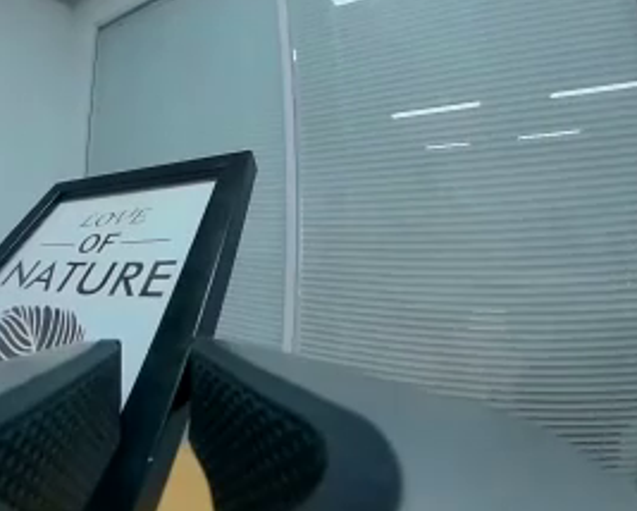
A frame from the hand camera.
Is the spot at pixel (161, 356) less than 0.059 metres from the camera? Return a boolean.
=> false
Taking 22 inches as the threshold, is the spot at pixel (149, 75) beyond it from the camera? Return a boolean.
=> true
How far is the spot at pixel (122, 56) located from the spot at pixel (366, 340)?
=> 1611 millimetres
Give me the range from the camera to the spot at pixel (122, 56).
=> 1390 millimetres
